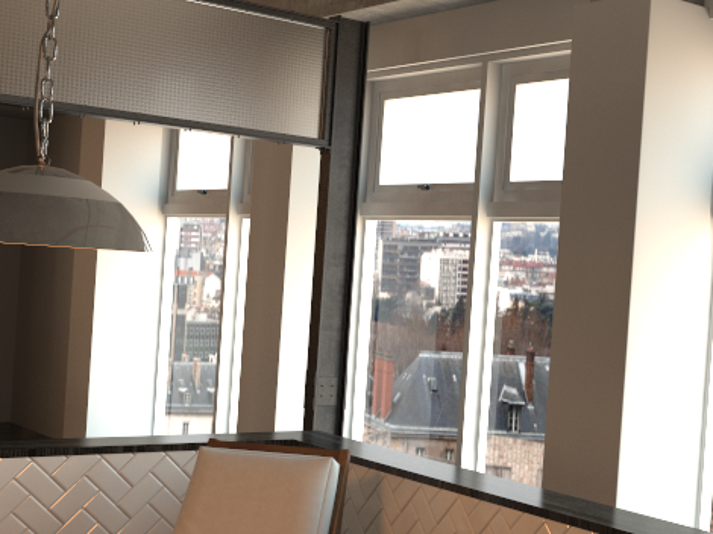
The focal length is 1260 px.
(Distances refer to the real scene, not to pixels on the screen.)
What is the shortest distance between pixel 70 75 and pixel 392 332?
7.31 feet

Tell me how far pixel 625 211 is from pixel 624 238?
0.10m

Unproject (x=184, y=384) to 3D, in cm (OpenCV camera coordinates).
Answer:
(-115, 83, 942)

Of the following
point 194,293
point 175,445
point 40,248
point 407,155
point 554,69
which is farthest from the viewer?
point 40,248

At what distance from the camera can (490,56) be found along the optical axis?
20.6ft

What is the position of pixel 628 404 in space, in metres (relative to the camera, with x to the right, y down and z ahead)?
(1.03, 0.52, 4.71)

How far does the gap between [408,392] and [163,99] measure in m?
2.03

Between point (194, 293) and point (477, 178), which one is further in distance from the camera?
point (194, 293)

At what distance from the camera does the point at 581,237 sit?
4963mm

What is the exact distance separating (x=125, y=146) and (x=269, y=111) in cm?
363

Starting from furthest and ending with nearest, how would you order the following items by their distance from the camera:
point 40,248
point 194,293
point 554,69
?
point 40,248 → point 194,293 → point 554,69

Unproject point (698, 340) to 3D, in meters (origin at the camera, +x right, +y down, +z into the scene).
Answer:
(1.35, 0.29, 4.88)

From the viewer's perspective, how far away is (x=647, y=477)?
4.77 metres

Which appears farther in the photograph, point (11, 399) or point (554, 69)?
point (11, 399)

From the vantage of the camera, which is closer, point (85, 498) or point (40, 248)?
point (85, 498)

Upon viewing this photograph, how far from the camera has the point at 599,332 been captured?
190 inches

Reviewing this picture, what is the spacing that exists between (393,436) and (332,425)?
28.0 inches

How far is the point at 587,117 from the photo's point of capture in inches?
196

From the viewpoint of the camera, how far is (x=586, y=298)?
4917 millimetres

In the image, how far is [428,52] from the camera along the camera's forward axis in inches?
260

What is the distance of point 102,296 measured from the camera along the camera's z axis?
9574 millimetres

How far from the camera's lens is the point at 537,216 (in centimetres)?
595

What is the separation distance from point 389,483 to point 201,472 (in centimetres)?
67
